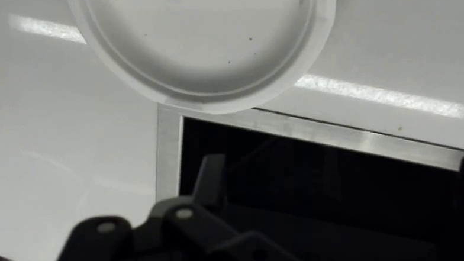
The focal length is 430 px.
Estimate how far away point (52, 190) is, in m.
0.363
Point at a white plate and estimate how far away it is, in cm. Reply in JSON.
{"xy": [196, 12], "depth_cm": 25.6}
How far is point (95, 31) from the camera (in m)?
0.270
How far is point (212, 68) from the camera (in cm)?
27.6
